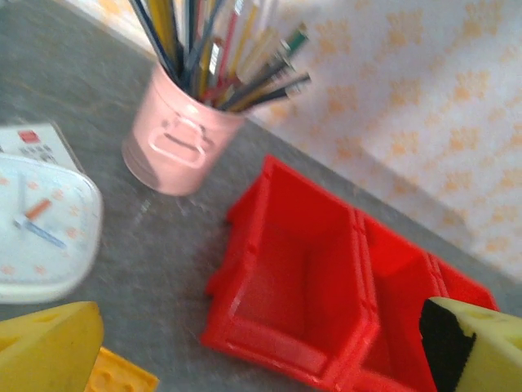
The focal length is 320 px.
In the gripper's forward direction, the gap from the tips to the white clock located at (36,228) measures 4.2 in.
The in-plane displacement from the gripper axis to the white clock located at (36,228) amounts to 5.8 in left and 1.4 in down.
